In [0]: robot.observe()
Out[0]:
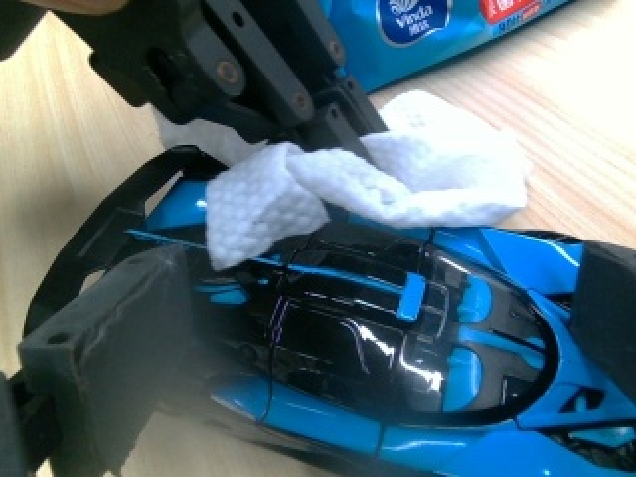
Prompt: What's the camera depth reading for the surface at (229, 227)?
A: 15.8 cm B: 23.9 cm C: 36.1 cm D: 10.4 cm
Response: D

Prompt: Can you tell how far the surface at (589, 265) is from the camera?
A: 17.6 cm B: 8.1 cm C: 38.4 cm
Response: B

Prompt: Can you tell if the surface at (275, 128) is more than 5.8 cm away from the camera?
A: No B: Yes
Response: B

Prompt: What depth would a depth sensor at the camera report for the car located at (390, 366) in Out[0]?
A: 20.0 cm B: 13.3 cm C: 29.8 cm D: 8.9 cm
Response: D

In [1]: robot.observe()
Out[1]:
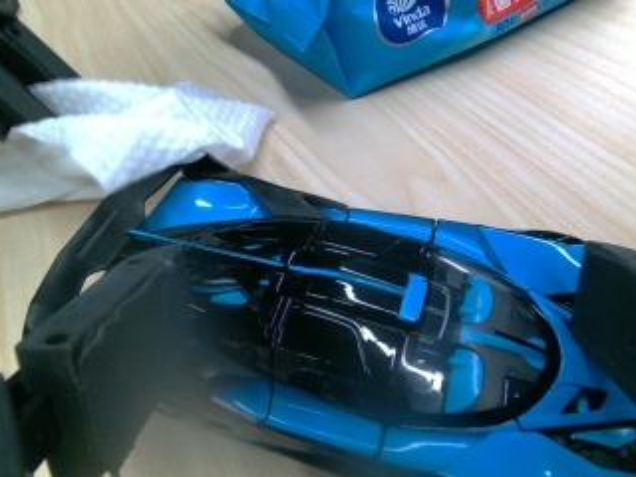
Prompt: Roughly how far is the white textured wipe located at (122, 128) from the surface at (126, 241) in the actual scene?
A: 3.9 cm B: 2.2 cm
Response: A

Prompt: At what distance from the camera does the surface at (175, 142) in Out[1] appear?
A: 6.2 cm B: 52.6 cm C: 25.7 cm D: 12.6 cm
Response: D

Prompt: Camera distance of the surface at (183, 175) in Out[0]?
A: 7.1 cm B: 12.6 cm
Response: B

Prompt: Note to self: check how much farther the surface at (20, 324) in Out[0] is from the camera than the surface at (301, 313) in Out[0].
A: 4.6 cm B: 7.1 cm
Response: A

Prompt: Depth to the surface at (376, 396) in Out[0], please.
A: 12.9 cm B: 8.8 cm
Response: B

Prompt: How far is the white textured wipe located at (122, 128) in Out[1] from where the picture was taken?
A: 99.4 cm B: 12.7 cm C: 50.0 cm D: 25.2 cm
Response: B

